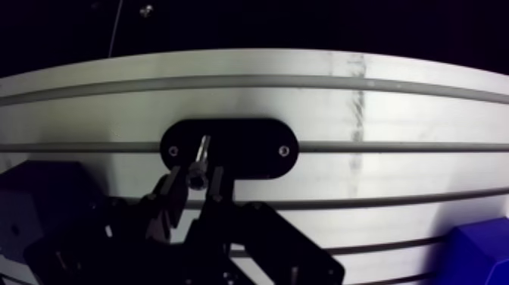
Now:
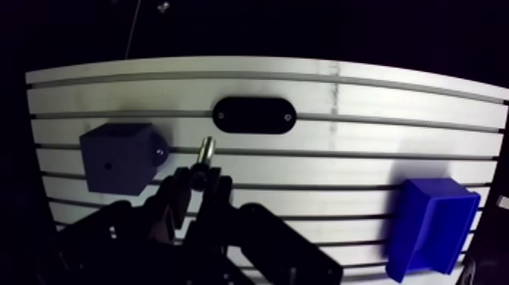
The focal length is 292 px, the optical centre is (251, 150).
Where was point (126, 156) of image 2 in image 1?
[34, 218]
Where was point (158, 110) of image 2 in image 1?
[88, 141]
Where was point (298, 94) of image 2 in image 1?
[300, 110]
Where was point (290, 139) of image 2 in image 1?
[288, 183]
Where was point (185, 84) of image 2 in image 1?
[120, 101]
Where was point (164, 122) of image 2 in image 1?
[95, 160]
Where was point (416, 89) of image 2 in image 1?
[472, 98]
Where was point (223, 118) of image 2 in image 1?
[176, 156]
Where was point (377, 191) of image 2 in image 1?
[413, 247]
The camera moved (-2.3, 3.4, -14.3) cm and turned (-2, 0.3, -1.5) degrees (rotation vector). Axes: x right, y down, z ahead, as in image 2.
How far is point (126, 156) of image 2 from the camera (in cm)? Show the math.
Match in image 1: (34, 218)
Lens distortion: too large to triangulate
Estimated depth ≈ 31.4 cm
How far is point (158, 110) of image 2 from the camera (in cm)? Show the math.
Match in image 1: (88, 141)
Lens distortion: too large to triangulate
Estimated depth ≈ 37.4 cm
